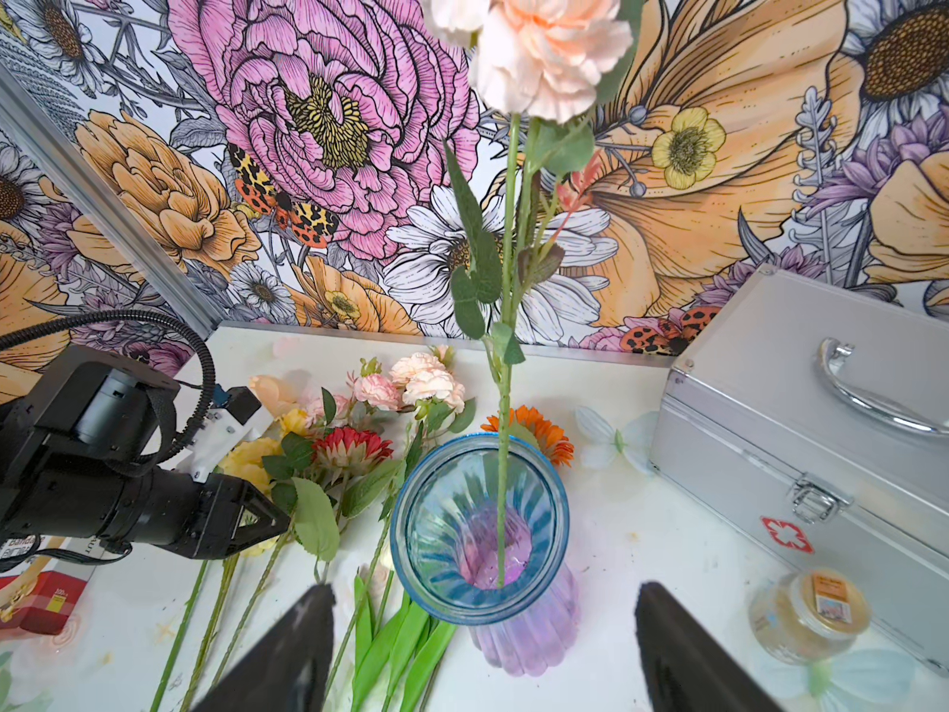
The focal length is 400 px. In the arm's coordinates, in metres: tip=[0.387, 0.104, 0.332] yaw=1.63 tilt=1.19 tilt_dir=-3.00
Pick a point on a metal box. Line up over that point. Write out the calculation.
Metal box: at (923, 502)
Going straight down, the gripper lands at: (561, 704)
Offset right in the image ≈ 0.232 m
Offset up in the image ≈ 0.079 m
Image right, in the arm's axes = (cos(yaw), sin(yaw)) = (cos(1.63), sin(1.63)) = (-0.059, 0.998)
Image up, in the arm's axes = (-sin(yaw), cos(yaw)) = (-0.998, -0.059)
Move = offset right · image right + offset up · image up = 0.232 · (-0.059, 0.998) + 0.079 · (-0.998, -0.059) = (-0.093, 0.227) m
Goal = tip + move = (0.387, 0.104) + (-0.093, 0.227) = (0.294, 0.331) m
Length of the move = √((-0.093)² + 0.227²) = 0.245 m
Lined up already (within 0.02 m)? 0.245 ≥ 0.02, so no
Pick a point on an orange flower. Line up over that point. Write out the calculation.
Orange flower: at (556, 446)
Going straight down, the gripper lands at: (561, 704)
Offset right in the image ≈ 0.020 m
Offset up in the image ≈ 0.202 m
Image right, in the arm's axes = (cos(yaw), sin(yaw)) = (cos(1.63), sin(1.63)) = (-0.059, 0.998)
Image up, in the arm's axes = (-sin(yaw), cos(yaw)) = (-0.998, -0.059)
Move = offset right · image right + offset up · image up = 0.020 · (-0.059, 0.998) + 0.202 · (-0.998, -0.059) = (-0.203, 0.008) m
Goal = tip + move = (0.387, 0.104) + (-0.203, 0.008) = (0.184, 0.112) m
Length of the move = √((-0.203)² + 0.008²) = 0.203 m
Lined up already (within 0.02 m)? 0.203 ≥ 0.02, so no
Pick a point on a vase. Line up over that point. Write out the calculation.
Vase: at (516, 641)
Going straight down, the gripper lands at: (561, 704)
Offset right in the image ≈ -0.028 m
Offset up in the image ≈ 0.033 m
Image right, in the arm's axes = (cos(yaw), sin(yaw)) = (cos(1.63), sin(1.63)) = (-0.059, 0.998)
Image up, in the arm's axes = (-sin(yaw), cos(yaw)) = (-0.998, -0.059)
Move = offset right · image right + offset up · image up = -0.028 · (-0.059, 0.998) + 0.033 · (-0.998, -0.059) = (-0.031, -0.030) m
Goal = tip + move = (0.387, 0.104) + (-0.031, -0.030) = (0.356, 0.074) m
Length of the move = √((-0.031)² + (-0.030)²) = 0.043 m
Lined up already (within 0.02 m)? 0.043 ≥ 0.02, so no
